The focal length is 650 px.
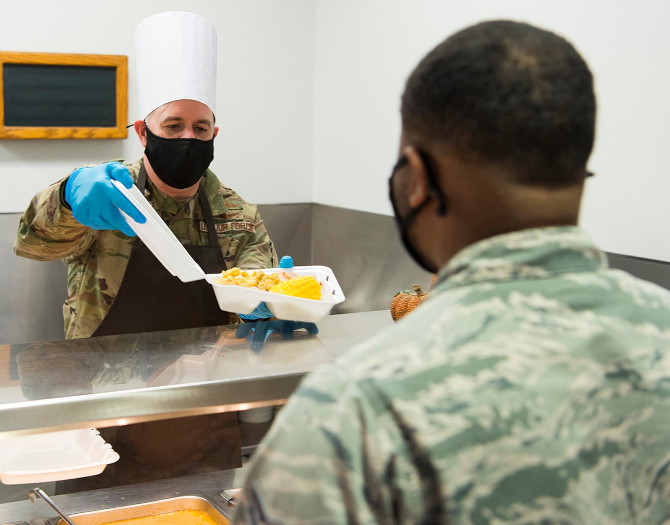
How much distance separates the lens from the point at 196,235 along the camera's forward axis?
7.06 ft

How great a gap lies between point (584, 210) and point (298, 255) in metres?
1.64

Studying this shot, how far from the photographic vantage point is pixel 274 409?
7.02 ft

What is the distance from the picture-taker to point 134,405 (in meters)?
1.05

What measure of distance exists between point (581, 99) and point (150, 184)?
1772 mm

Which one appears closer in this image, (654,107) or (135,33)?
(654,107)

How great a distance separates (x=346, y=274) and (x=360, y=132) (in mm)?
621

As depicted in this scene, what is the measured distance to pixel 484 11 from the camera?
202 cm

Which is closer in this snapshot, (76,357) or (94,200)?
(76,357)

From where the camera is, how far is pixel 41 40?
2.52 meters

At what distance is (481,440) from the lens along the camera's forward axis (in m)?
0.46

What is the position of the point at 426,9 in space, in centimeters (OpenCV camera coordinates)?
(32, -90, 229)

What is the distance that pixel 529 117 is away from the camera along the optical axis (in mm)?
502

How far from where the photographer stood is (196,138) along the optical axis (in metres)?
1.99

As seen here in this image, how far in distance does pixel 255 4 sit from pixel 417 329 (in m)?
2.73

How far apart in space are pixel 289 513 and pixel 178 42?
1.86 meters

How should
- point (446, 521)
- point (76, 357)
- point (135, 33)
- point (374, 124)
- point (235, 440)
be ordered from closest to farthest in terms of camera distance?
point (446, 521) < point (76, 357) < point (235, 440) < point (135, 33) < point (374, 124)

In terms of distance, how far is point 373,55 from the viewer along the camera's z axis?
262 cm

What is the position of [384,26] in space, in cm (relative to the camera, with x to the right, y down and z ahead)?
(19, -93, 254)

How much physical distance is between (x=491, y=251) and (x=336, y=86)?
2518 mm

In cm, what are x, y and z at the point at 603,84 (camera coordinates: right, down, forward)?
(68, -45, 163)

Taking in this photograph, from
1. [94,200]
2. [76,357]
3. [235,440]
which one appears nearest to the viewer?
[76,357]

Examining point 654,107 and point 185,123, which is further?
point 185,123
